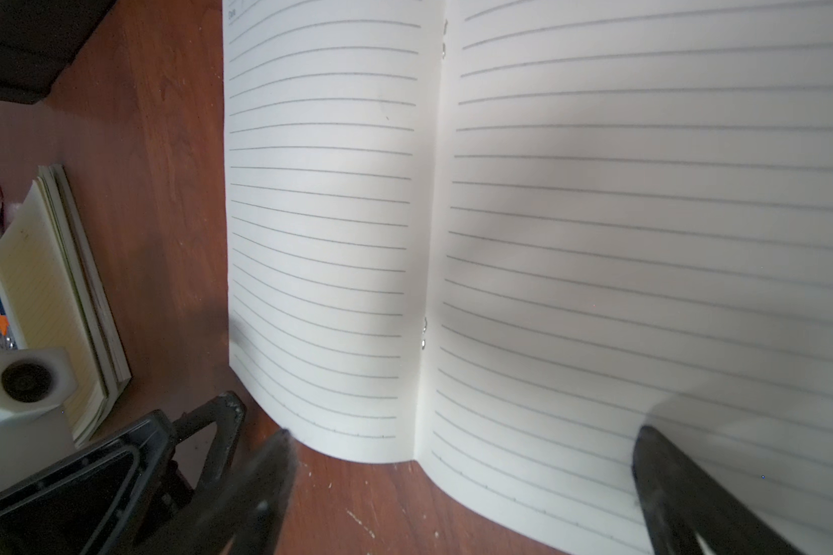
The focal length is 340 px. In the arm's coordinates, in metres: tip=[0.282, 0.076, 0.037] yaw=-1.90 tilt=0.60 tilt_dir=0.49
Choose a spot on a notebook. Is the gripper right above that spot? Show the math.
Notebook: at (595, 201)
Going straight down, the gripper lands at: (503, 404)
Offset right in the image ≈ 0.029 m
Offset up in the image ≈ 0.066 m
Image right, in the arm's axes = (cos(yaw), sin(yaw)) = (cos(-1.90), sin(-1.90)) = (-0.323, -0.946)
Image up, in the arm's axes = (-sin(yaw), cos(yaw)) = (0.946, -0.323)
Move = offset right · image right + offset up · image up = 0.029 · (-0.323, -0.946) + 0.066 · (0.946, -0.323) = (0.053, -0.049) m
Target = tip + move = (0.282, 0.076) + (0.053, -0.049) = (0.335, 0.027) m
Length of the move = √(0.053² + (-0.049)²) = 0.072 m
Lined up (within 0.02 m)? 0.072 ≥ 0.02, so no
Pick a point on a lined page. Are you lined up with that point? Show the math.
Lined page: at (333, 29)
Going straight down, the gripper lands at: (503, 404)
Offset right in the image ≈ -0.066 m
Offset up in the image ≈ 0.128 m
Image right, in the arm's axes = (cos(yaw), sin(yaw)) = (cos(-1.90), sin(-1.90)) = (-0.323, -0.946)
Image up, in the arm's axes = (-sin(yaw), cos(yaw)) = (0.946, -0.323)
Move = offset right · image right + offset up · image up = -0.066 · (-0.323, -0.946) + 0.128 · (0.946, -0.323) = (0.142, 0.021) m
Target = tip + move = (0.282, 0.076) + (0.142, 0.021) = (0.424, 0.097) m
Length of the move = √(0.142² + 0.021²) = 0.144 m
Lined up (within 0.02 m)? 0.144 ≥ 0.02, so no
